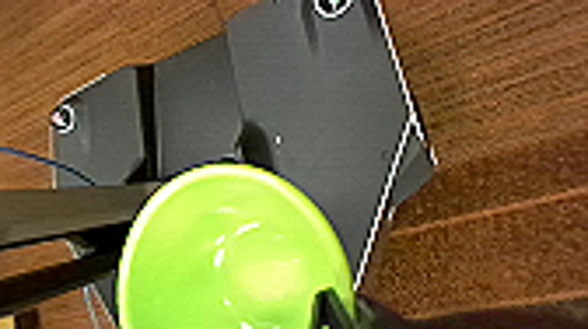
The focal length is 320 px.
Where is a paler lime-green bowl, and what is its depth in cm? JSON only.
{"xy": [232, 253], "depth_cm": 16.7}
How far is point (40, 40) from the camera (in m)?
1.032
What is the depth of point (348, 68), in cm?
42.3
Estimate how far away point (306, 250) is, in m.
0.158
